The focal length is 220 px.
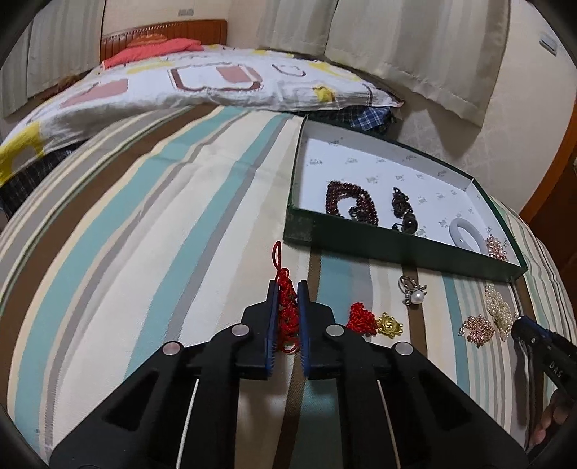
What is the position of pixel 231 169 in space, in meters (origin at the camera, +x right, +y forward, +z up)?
(-0.060, 0.221, 0.067)

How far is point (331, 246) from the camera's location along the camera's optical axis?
0.550ft

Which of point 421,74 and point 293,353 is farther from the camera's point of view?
point 421,74

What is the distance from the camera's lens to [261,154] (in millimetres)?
251

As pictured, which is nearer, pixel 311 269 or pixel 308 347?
pixel 308 347

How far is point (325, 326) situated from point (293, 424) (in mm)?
70

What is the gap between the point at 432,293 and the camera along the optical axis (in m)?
0.159

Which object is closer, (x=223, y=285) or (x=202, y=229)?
(x=223, y=285)

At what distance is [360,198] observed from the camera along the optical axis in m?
0.215

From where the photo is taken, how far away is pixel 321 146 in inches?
11.63

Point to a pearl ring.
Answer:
(413, 290)

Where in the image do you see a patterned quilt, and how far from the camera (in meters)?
[202,83], 0.438 meters

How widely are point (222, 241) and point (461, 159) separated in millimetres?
995

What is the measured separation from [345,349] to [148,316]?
0.116 meters

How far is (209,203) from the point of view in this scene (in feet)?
0.603

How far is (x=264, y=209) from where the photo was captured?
0.191m

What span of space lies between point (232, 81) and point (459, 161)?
0.911 meters

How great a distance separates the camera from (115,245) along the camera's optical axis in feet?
0.449

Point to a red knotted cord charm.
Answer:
[286, 310]

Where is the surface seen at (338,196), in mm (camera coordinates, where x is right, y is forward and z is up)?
(50, 216, 37)
